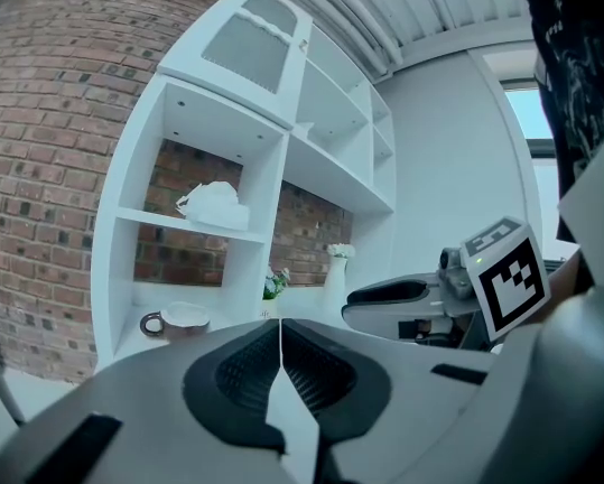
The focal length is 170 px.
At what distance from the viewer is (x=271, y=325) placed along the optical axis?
0.10 meters

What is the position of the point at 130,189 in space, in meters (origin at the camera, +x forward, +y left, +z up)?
(0.189, 0.280, 0.087)

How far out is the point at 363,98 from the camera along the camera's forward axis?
0.65 meters

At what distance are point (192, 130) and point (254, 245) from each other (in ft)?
1.06

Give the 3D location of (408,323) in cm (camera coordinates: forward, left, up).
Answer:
(13.1, -9.4, -7.1)

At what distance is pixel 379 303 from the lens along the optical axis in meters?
0.16

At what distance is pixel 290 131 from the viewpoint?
1.148 feet

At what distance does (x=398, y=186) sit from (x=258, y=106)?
804 millimetres

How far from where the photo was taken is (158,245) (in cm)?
40.8

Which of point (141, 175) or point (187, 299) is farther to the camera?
point (187, 299)

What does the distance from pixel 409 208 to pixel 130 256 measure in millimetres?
1069

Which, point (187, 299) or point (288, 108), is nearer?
point (288, 108)

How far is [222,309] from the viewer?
1.444 ft

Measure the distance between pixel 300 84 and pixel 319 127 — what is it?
391 millimetres

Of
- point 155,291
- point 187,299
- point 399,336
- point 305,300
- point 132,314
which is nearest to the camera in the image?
point 399,336

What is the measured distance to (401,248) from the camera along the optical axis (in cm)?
78.6

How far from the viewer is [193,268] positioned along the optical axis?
489 millimetres

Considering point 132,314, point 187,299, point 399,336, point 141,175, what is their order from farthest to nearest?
point 187,299
point 132,314
point 141,175
point 399,336

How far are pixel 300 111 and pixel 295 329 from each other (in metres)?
0.79

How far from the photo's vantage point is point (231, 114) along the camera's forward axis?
269 millimetres

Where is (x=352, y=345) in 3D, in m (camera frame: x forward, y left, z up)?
(0.075, -0.025, -0.050)

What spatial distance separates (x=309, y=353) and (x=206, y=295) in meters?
0.48

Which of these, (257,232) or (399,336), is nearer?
(399,336)
